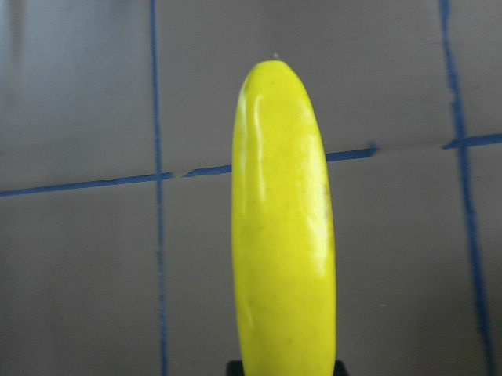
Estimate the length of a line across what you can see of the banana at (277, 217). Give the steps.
Physical span ≈ 3.4 cm
Opposite edges: (232, 219), (331, 216)
Span in the image = √((331 - 232)² + (219 - 216)²) = 99 px
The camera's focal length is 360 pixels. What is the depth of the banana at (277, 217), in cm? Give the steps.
Depth = focal length · physical span / span in the image = 360 · 3.4 / 99 = 12.4 cm
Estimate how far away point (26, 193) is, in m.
0.662
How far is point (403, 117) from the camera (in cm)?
41.0
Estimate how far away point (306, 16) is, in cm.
46.7
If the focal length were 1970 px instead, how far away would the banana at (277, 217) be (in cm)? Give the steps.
Depth = focal length · physical span / span in the image = 1970 · 3.4 / 99 = 67.7 cm
